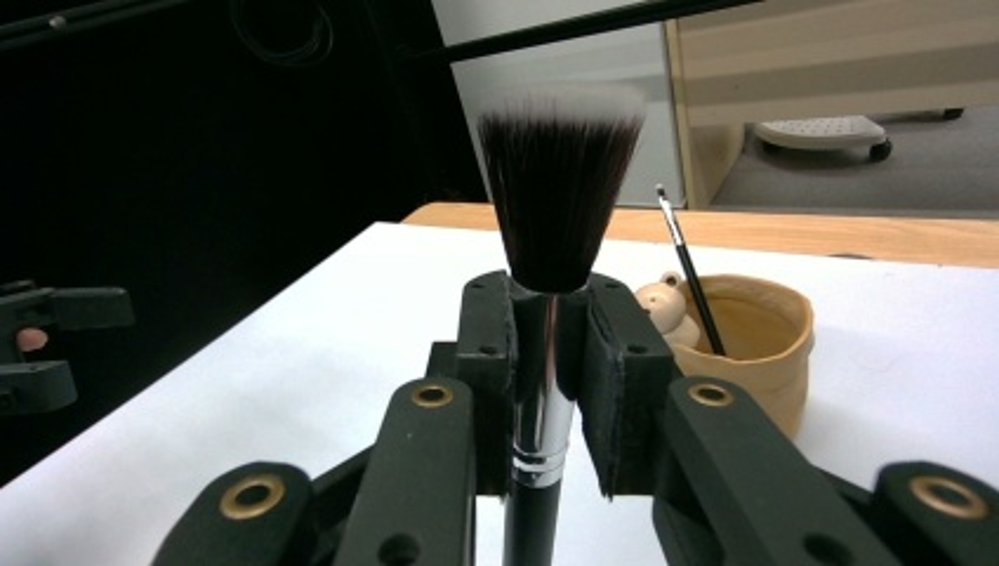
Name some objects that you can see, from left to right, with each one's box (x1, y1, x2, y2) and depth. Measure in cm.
thin black paintbrush: [655, 186, 726, 356]; 27.4 cm
tan ceramic cup: [671, 274, 813, 439]; 27.7 cm

